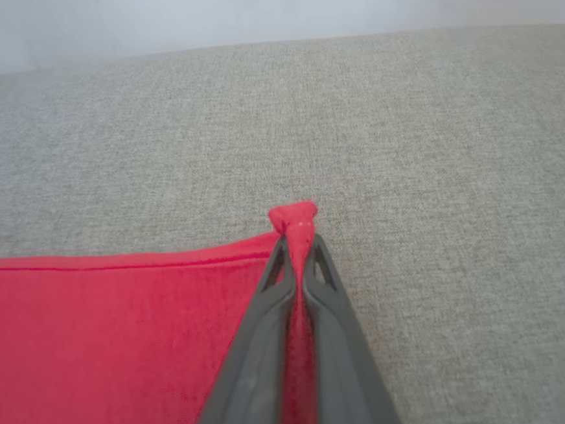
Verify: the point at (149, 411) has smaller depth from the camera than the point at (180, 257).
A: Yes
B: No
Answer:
A
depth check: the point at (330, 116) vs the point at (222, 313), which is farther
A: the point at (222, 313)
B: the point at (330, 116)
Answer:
B
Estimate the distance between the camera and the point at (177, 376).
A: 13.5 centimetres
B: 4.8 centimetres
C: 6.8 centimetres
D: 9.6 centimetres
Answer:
D
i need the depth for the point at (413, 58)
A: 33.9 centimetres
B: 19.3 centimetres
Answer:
B
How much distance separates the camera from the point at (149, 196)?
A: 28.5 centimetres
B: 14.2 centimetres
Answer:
B
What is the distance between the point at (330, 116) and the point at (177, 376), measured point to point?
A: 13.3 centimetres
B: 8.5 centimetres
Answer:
A
